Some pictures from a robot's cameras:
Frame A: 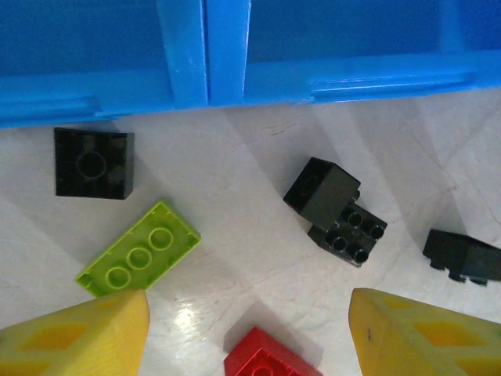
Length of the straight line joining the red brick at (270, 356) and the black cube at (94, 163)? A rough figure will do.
15 centimetres.

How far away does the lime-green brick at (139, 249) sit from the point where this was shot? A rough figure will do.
17 centimetres.

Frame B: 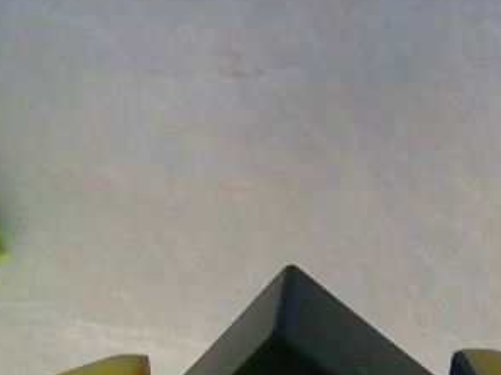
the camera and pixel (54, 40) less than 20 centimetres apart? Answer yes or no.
Yes.

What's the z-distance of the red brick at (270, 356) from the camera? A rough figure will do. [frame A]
19 centimetres.

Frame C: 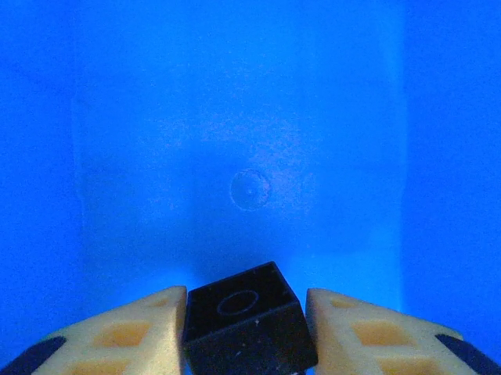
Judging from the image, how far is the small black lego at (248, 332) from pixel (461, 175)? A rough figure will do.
9 centimetres.

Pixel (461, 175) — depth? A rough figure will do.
10 centimetres.

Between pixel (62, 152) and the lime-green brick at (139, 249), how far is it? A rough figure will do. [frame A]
6 centimetres.

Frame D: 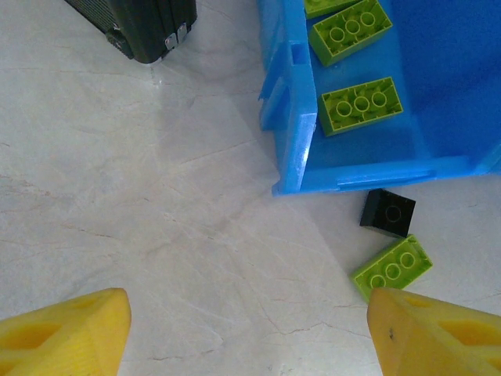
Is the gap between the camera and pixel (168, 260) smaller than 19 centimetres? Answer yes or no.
No.

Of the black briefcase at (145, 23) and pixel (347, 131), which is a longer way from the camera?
Pixel (347, 131).

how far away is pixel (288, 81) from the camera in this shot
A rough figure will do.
16 centimetres.

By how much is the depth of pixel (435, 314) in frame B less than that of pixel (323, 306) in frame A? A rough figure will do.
5 centimetres.

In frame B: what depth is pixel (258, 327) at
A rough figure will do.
9 centimetres.

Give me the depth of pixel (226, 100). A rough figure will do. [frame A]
11 centimetres.

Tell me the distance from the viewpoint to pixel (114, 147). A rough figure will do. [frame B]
16 centimetres.

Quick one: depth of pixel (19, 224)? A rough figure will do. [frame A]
17 centimetres.

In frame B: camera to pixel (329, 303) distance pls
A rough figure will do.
11 centimetres.

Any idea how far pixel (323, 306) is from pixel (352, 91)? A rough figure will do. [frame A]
14 centimetres.

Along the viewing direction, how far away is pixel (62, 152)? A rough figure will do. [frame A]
14 centimetres.

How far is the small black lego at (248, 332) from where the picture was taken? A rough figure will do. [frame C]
7 centimetres.

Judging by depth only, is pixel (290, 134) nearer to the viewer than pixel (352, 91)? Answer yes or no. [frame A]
No.

